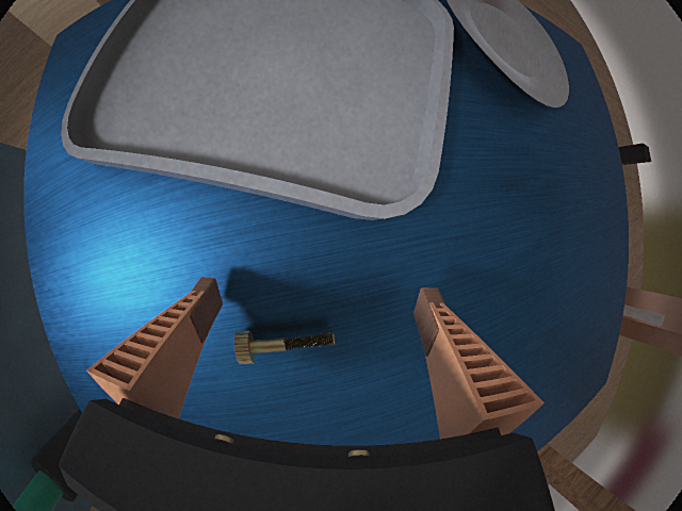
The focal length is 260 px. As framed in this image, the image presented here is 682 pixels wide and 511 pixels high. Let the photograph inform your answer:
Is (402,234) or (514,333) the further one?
(514,333)

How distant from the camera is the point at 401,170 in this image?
147 millimetres

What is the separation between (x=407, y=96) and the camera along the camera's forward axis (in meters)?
0.143

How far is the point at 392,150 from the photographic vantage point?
0.145 meters

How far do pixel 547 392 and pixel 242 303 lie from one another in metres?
0.348

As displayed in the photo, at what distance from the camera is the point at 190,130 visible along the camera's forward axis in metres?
0.121

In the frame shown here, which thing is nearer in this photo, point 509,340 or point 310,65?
point 310,65

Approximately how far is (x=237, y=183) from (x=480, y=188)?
15.8 centimetres

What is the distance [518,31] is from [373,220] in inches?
11.54

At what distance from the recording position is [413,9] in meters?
0.137

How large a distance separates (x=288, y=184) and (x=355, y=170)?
43 millimetres

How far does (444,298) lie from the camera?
0.164 metres

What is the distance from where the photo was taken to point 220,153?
126mm

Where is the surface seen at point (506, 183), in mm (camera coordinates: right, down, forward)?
(130, -56, 168)

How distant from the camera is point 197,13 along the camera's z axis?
108mm

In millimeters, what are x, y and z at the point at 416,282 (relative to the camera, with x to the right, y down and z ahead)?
(48, 17, 159)

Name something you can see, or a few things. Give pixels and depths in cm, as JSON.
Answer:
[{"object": "plate", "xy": [516, 46], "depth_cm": 15.9}, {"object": "tray", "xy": [273, 98], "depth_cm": 12.8}, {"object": "bolt", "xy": [273, 345], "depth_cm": 13.2}]

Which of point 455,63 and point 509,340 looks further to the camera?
point 509,340
